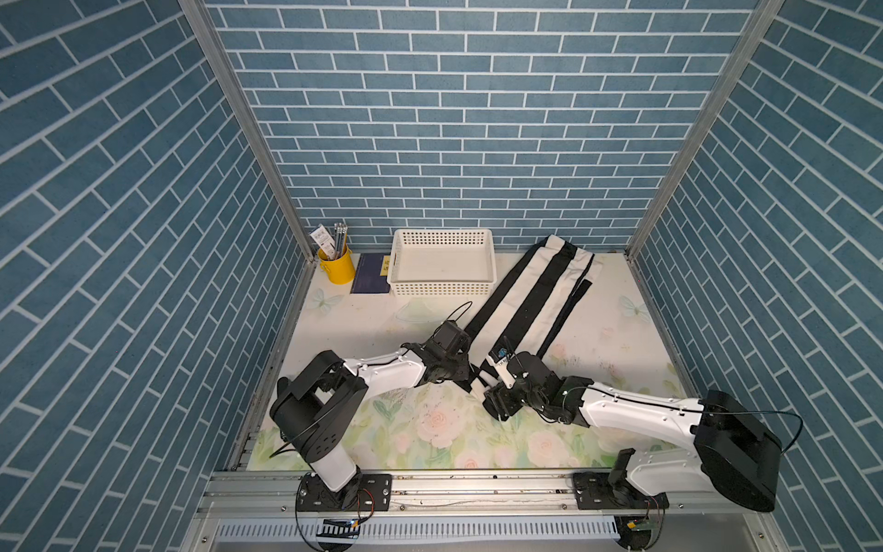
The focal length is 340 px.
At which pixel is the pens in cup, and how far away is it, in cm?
(340, 229), 104.4 cm
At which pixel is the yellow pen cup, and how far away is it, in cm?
(341, 270), 108.4 cm
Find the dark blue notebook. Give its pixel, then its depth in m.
(369, 278), 1.132 m
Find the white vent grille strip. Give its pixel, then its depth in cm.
(556, 524), 71.7 cm
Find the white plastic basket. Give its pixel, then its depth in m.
(421, 261), 1.203 m
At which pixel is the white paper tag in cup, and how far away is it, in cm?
(320, 234), 105.3 cm
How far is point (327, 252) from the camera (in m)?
1.079
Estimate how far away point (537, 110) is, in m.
0.883
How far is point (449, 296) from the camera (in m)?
1.082
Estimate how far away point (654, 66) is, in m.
0.808
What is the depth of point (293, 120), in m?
0.901
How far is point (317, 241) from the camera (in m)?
1.056
